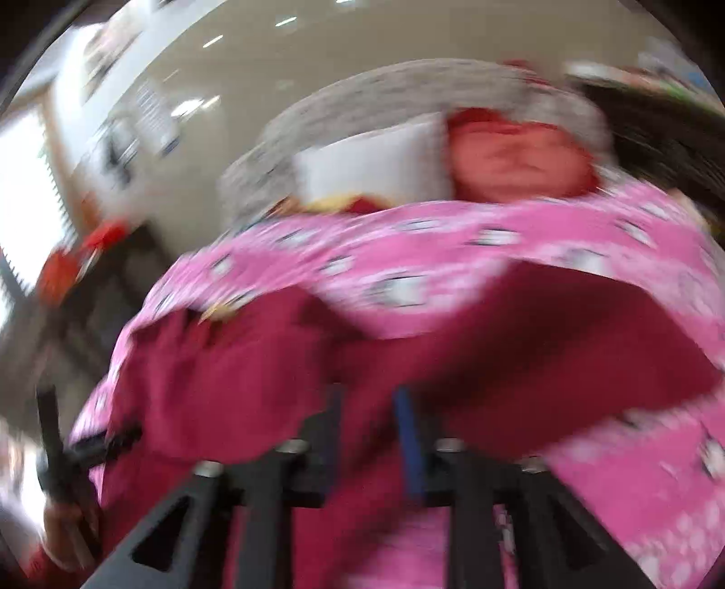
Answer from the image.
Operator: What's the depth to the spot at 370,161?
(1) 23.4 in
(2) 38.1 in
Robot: 1
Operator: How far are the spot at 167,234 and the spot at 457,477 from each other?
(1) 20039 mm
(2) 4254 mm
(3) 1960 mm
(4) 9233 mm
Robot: 3
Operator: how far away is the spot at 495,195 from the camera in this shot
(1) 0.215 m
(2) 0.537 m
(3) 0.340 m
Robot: 2
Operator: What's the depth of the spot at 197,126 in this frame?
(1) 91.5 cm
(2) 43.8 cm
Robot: 1
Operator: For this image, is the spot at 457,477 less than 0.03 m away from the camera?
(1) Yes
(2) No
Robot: 2
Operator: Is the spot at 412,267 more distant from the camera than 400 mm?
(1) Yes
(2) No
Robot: 2
